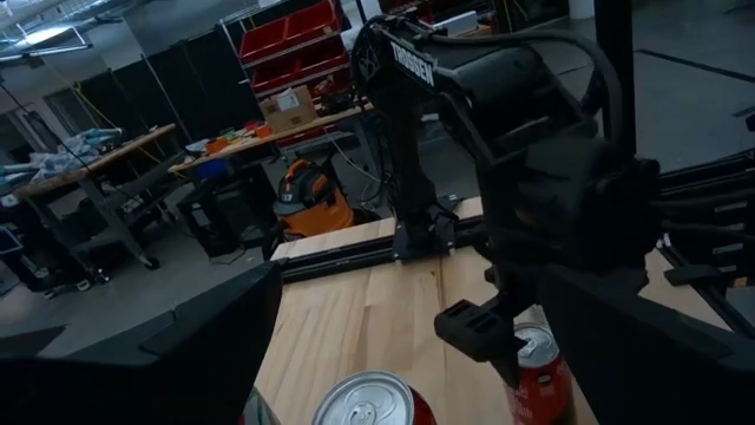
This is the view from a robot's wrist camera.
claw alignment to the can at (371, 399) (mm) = 15 to the left, 98 down
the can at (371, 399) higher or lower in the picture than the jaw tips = lower
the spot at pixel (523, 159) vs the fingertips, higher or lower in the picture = higher
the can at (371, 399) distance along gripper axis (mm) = 53
